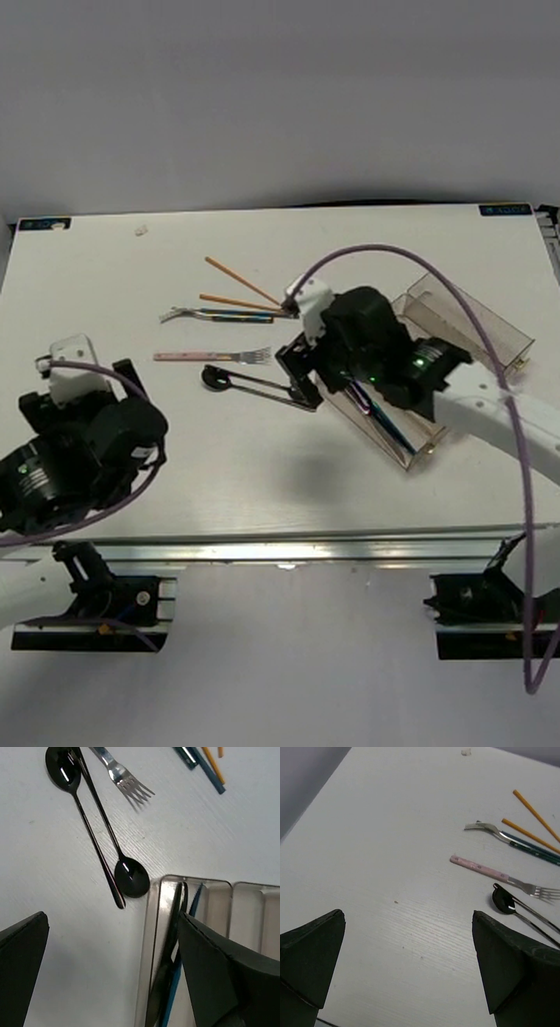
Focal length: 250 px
Projected onto the approach axis, the distance from the fingertips to the blue knife seen at (174, 990) comes to 2.2 centimetres.
The forward offset of the black spoon seen at (62, 763) from the gripper's fingertips along the approach axis is 21.9 centimetres.
The off-center distance of the black spoon seen at (62, 763) from the gripper centerline is 6.6 centimetres to the left.
Looking down the gripper's axis, the fingertips are behind the dark knife seen at (160, 983) by 2.8 centimetres.
